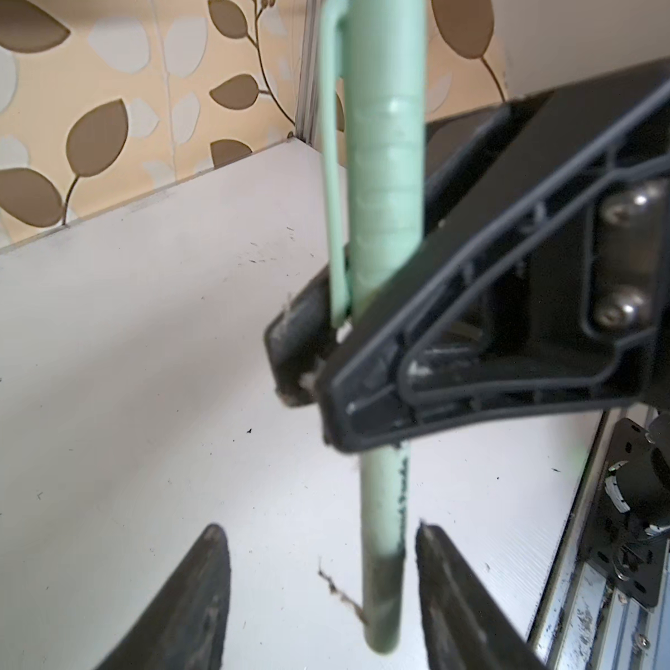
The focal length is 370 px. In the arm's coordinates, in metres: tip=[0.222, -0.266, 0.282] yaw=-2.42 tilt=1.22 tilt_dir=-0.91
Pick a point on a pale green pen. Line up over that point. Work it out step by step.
Pale green pen: pixel (382, 550)
Going straight down, the gripper lands at: (325, 545)
Offset right in the picture ≈ 0.012 m
Offset up in the picture ≈ -0.004 m
Picture right, in the arm's axes = (cos(yaw), sin(yaw)) = (cos(-2.42), sin(-2.42)) = (-0.751, -0.661)
Picture up, in the arm's axes = (-sin(yaw), cos(yaw)) = (0.661, -0.751)
Move = offset right · picture right + offset up · picture up = 0.012 · (-0.751, -0.661) + (-0.004) · (0.661, -0.751) = (-0.012, -0.005) m
Target = tip + move = (0.222, -0.266) + (-0.012, -0.005) = (0.210, -0.271) m
Distance to move = √((-0.012)² + (-0.005)²) = 0.013 m
Lined up before the move (within 0.02 m)? 0.013 < 0.02, so yes
